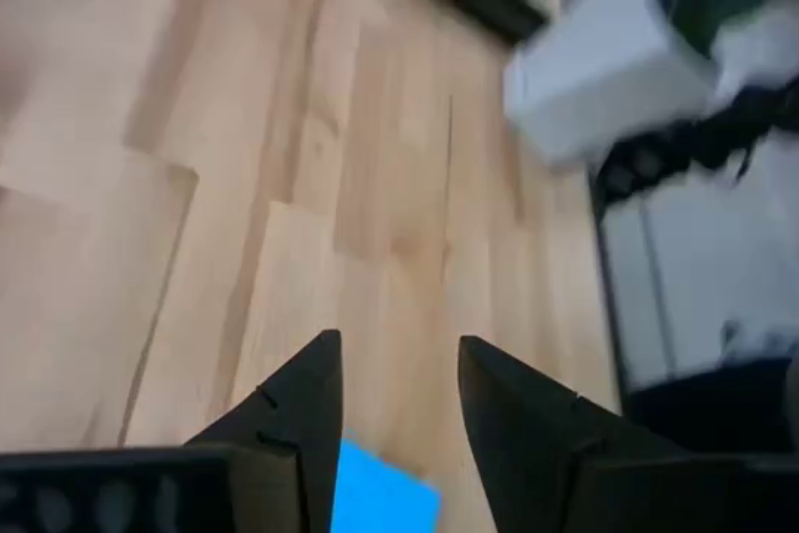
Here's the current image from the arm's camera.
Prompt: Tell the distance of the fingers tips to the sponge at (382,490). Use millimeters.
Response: 181 mm.

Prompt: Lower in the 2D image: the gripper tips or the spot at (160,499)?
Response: The spot at (160,499).

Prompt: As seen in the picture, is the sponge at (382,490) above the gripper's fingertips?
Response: No.

